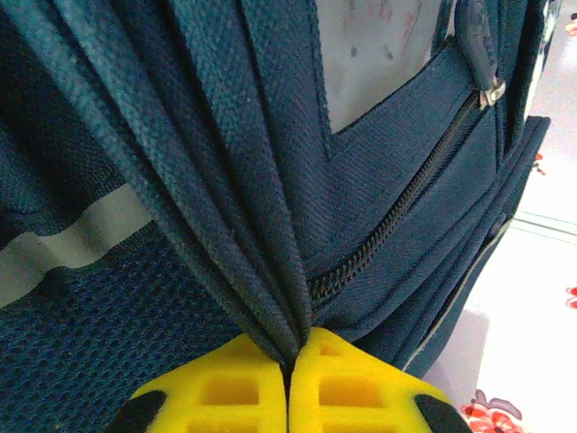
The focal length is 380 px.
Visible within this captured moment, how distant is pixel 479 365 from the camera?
0.68 meters

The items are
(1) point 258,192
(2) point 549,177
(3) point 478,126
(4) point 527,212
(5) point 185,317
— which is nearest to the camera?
(1) point 258,192

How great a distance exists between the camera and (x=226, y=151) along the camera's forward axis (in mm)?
70

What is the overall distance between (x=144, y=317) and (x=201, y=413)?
0.04 m

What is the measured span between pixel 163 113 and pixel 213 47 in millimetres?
14

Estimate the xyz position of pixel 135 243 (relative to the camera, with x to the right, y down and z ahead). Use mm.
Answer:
(-35, 6, 87)

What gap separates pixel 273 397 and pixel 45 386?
0.06 metres

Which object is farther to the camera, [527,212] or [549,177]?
[527,212]

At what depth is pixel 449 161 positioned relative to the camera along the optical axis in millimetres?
163

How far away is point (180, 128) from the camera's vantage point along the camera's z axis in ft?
0.21

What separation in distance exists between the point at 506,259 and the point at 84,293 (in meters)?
0.80

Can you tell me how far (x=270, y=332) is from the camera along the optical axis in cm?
7.7

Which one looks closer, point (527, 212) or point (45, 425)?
point (45, 425)

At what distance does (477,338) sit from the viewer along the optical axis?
69.5 centimetres

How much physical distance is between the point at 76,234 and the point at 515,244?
0.81 metres

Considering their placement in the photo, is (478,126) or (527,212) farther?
(527,212)

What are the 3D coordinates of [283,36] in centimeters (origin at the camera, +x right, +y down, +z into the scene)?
(-0.1, -3.4, 7.0)

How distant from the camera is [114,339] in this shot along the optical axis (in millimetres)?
92

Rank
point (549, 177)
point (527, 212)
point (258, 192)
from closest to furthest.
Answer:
point (258, 192)
point (549, 177)
point (527, 212)

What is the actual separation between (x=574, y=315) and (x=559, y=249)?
11.9 cm

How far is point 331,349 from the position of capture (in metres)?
0.08

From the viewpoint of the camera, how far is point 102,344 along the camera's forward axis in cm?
9.2

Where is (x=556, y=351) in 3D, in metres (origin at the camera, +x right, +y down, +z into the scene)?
(0.445, 0.224, 0.635)
